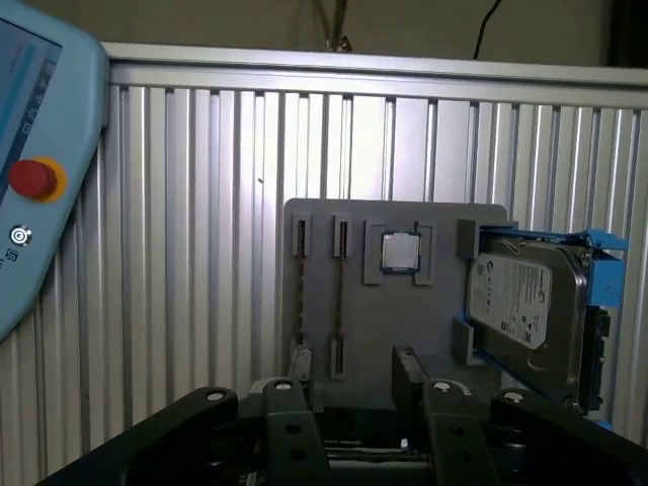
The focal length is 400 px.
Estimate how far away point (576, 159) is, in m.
0.38
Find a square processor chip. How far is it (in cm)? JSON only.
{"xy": [400, 252], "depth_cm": 35.6}
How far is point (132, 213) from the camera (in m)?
0.36
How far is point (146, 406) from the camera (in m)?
0.38
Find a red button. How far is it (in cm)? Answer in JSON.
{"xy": [30, 179], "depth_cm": 30.3}
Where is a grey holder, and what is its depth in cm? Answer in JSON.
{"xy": [354, 328], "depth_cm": 37.1}
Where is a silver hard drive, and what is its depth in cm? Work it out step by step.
Position in the image: (527, 305)
Endpoints: (519, 378), (533, 240)
Span in pixels = √((533 - 519)² + (378 - 240)²) = 139 px
Physical span ≈ 9.9 cm
Depth = focal length · physical span / span in pixels = 400 · 9.9 / 139 = 28.5 cm
